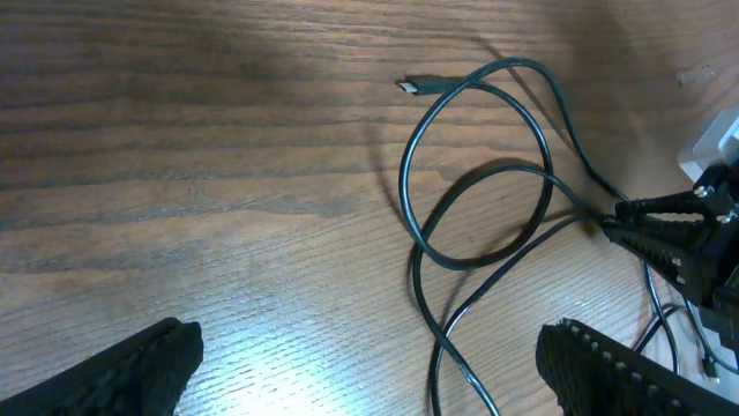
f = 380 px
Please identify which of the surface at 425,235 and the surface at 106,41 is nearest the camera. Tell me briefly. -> The surface at 106,41 is nearer.
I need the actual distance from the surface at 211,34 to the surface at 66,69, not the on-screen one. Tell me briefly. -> My estimate is 5.7 cm.
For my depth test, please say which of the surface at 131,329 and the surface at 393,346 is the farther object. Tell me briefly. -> The surface at 393,346 sits farther back.
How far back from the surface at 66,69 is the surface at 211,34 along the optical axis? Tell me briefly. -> About 2.4 cm further away.
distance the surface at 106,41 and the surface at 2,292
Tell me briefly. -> I'd say 10.2 cm.
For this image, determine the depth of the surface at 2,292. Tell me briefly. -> The camera is 13.4 cm from the surface at 2,292.
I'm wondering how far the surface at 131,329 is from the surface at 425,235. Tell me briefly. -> Straight line: 15.0 cm.
